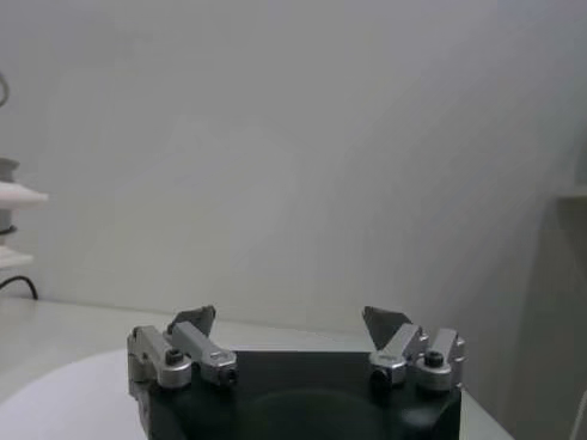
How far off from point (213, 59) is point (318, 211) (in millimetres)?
307

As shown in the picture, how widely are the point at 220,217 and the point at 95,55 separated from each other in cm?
34.3

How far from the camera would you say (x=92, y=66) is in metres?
0.637

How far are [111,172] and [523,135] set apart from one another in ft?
2.291

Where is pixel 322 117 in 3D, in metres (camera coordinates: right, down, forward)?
(0.047, -0.170, 0.656)

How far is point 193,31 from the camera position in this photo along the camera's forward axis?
2.099 ft

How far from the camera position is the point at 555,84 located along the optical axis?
0.674 meters

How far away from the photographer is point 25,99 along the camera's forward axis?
2.084ft

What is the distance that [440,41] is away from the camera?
65.7cm

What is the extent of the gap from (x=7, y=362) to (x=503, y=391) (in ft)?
2.516

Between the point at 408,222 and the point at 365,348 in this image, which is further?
the point at 408,222

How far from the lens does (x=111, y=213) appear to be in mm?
650

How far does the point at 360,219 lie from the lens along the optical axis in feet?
2.202

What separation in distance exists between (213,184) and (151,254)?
0.160 metres

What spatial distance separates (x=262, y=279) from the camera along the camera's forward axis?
668 millimetres

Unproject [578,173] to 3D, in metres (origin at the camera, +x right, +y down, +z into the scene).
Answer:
(0.486, -0.079, 0.692)

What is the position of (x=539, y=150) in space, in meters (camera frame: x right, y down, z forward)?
(0.416, -0.118, 0.683)

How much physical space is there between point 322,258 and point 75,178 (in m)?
0.441

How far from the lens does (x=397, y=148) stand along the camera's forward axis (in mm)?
667

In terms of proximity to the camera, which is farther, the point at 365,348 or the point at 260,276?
the point at 260,276
